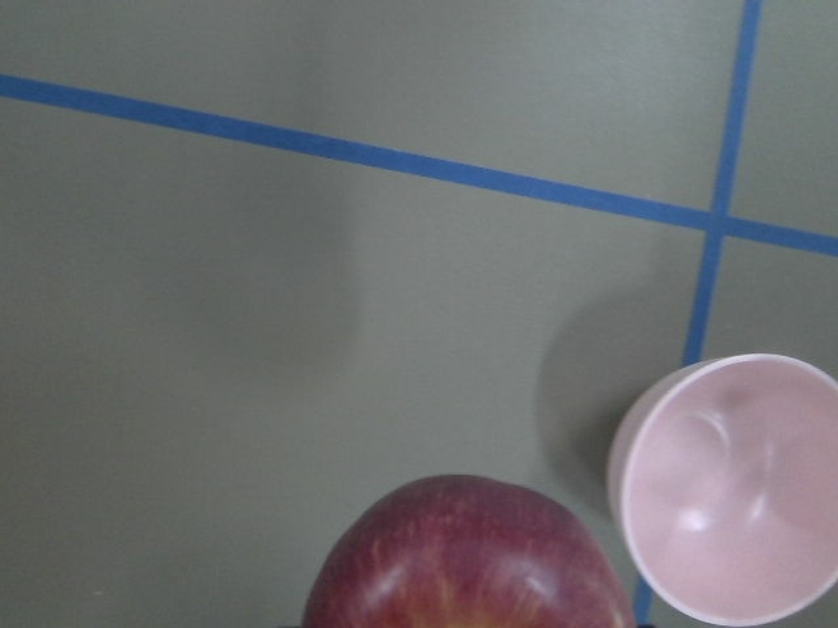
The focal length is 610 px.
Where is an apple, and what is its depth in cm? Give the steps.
Location: (469, 558)
Edge pixels: (331, 551), (600, 551)
Size in pixels = 600 - 331 = 269 px
Actual size ≈ 6.2 cm
Depth = focal length * actual size / size in pixels = 610 * 6.2 / 269 = 14.1 cm
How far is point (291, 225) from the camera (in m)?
0.298
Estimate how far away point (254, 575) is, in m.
0.302
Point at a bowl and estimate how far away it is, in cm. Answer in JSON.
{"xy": [735, 491], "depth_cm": 31.0}
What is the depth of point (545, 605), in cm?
12.4
